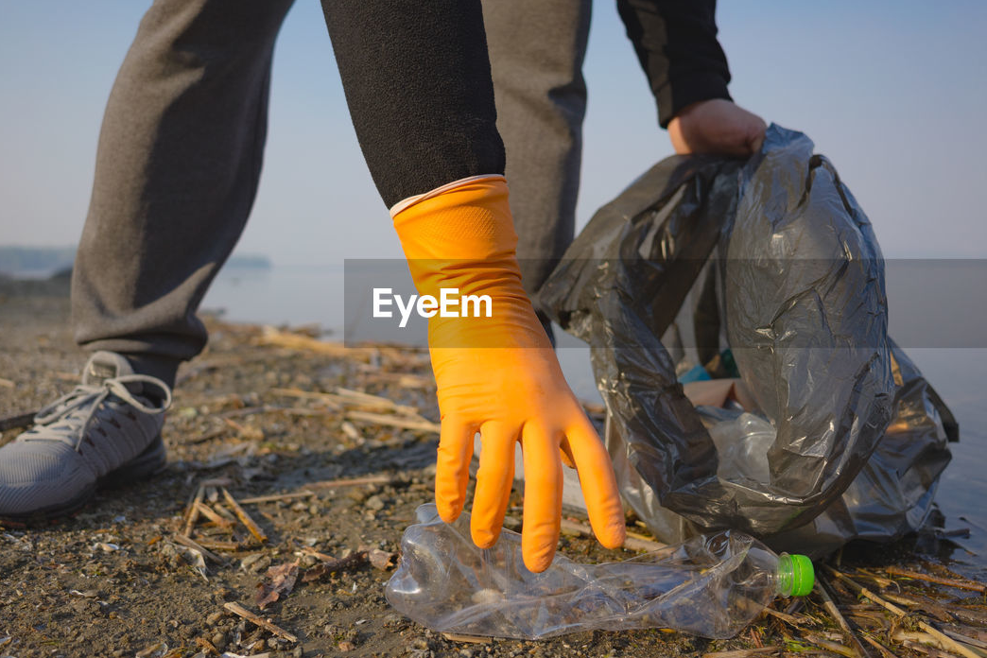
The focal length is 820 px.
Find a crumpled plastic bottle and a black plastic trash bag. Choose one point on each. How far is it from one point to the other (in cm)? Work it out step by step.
Crumpled plastic bottle: pixel (585, 591), depth ≈ 58.2 cm
Black plastic trash bag: pixel (779, 336), depth ≈ 62.7 cm
Offset across the image ≈ 23.5 cm
Depth offset = 62.7 − 58.2 = 4.5 cm
Distance = √(offset across the image² + depth offset²) = √(23.5² + 4.5²) = 23.9 cm
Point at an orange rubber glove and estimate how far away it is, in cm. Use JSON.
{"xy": [498, 375], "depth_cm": 51.0}
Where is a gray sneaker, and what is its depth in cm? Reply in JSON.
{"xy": [72, 447], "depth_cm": 72.2}
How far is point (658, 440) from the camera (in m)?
0.637
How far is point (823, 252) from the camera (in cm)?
62.2
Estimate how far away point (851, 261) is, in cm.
61.6
